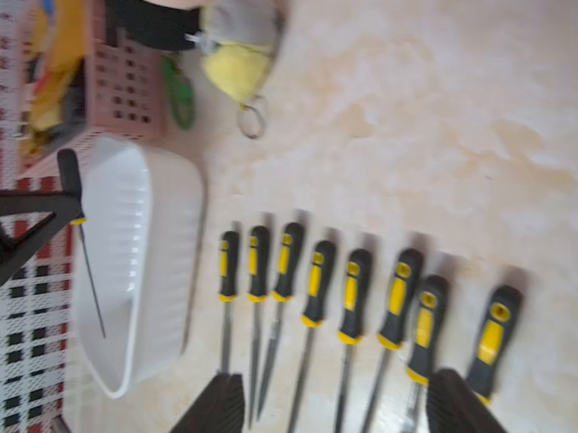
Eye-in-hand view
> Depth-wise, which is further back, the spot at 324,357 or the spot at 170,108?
The spot at 170,108
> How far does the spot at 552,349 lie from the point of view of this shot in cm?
About 17.7 centimeters
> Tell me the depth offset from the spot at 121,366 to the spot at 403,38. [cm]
About -21.8 centimeters
